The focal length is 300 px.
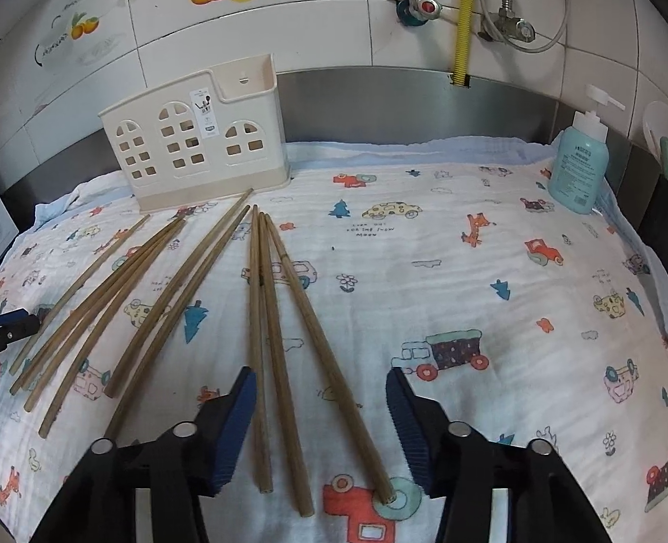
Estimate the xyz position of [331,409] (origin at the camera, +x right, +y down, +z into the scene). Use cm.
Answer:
(-0.1, 6.8, 13.5)

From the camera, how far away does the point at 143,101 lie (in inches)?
8.11

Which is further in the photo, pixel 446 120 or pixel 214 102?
pixel 446 120

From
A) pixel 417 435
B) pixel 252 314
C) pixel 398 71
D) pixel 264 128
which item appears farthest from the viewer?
pixel 398 71

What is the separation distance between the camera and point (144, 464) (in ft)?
0.179

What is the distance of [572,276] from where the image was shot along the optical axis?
0.616 feet

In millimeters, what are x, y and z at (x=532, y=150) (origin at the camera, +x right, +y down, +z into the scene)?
(299, -189, 345)

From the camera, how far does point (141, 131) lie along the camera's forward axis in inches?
9.03

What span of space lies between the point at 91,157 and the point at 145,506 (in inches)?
20.62

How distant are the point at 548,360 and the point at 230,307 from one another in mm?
206

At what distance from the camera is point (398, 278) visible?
7.71 inches

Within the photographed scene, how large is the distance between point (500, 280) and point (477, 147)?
27.5cm

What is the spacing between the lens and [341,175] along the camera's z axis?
0.313m

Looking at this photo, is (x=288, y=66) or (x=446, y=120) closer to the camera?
(x=288, y=66)

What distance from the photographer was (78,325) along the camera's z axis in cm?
17.5

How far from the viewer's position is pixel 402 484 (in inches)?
4.07

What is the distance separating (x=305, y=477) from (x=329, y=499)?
0.015 meters
